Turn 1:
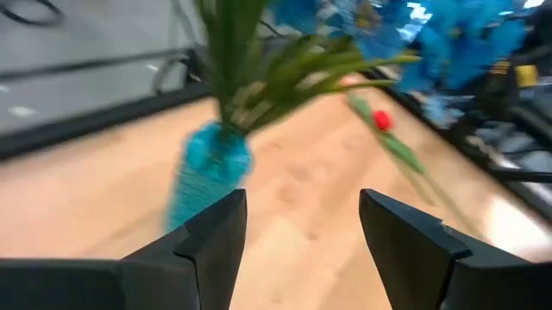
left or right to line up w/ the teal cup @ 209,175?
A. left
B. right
A
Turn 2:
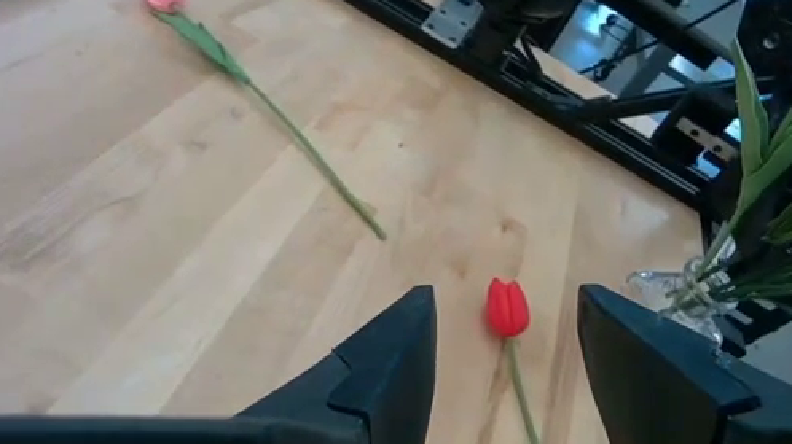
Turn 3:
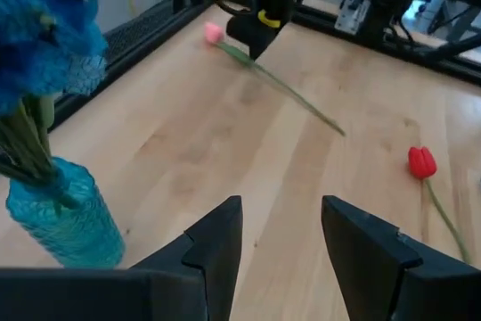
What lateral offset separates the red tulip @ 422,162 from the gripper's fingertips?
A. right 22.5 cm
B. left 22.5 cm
A
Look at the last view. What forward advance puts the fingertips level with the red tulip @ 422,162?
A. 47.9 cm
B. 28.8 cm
B
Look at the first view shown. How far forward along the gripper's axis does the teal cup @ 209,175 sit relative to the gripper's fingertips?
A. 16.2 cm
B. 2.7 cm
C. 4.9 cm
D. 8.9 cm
D
